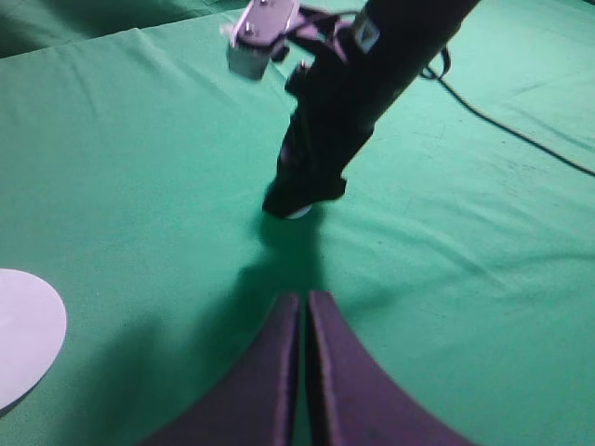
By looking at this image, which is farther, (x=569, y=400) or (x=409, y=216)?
(x=409, y=216)

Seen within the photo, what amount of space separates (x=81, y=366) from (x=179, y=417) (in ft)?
0.975

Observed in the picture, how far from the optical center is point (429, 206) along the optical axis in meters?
0.433

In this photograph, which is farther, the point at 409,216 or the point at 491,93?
the point at 491,93

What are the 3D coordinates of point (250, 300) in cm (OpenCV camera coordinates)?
(-3.7, 7.3, 35.8)

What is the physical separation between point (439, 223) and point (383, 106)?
16.4 centimetres

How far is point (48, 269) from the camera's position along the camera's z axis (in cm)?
37.2

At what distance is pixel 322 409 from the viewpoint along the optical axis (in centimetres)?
7.3

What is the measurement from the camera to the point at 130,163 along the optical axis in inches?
18.17

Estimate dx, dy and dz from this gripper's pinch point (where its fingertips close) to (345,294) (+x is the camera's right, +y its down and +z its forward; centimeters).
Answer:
(3.6, 3.7, 24.5)

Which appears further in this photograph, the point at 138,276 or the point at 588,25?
the point at 588,25

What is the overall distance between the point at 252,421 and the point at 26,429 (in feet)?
0.984

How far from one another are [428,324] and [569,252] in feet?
0.506

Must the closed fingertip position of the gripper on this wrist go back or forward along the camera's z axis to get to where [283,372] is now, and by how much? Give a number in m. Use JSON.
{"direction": "back", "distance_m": 0.041}

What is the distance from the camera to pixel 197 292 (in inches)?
14.25

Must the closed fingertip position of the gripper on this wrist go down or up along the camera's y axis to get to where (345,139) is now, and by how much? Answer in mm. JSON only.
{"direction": "up", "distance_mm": 79}

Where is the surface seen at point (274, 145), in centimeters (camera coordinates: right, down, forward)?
(-2.5, -6.7, 48.8)

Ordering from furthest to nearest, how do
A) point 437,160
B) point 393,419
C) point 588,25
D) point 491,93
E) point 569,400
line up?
point 588,25 → point 491,93 → point 437,160 → point 569,400 → point 393,419

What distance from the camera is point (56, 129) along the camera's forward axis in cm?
49.3

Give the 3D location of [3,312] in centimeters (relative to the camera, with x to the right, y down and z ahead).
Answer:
(-21.6, 7.7, 33.8)

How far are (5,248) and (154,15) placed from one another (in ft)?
1.454

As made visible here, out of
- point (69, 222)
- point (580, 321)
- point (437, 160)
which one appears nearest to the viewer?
point (580, 321)

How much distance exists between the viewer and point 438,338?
34.1 centimetres

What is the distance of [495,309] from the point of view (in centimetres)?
36.0

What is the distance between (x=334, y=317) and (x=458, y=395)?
0.257m

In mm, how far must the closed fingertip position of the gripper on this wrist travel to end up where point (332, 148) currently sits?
220

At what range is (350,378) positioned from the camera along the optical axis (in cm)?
7.8
